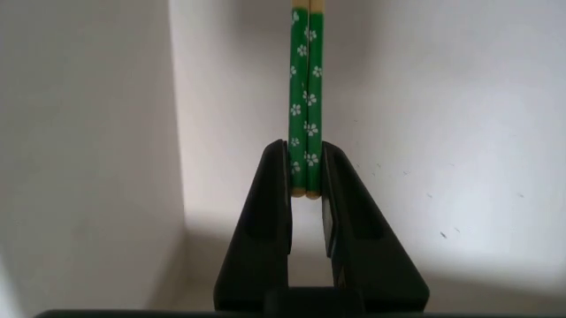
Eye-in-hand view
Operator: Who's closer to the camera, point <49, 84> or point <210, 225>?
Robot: point <49, 84>
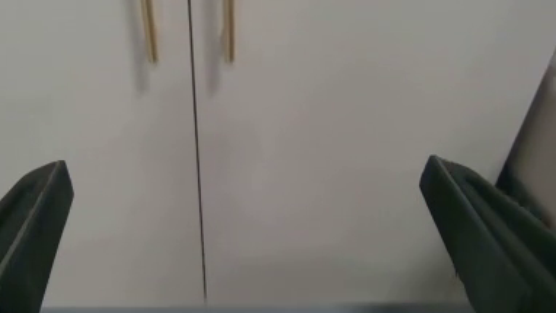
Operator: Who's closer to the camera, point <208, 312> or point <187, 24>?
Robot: point <187, 24>
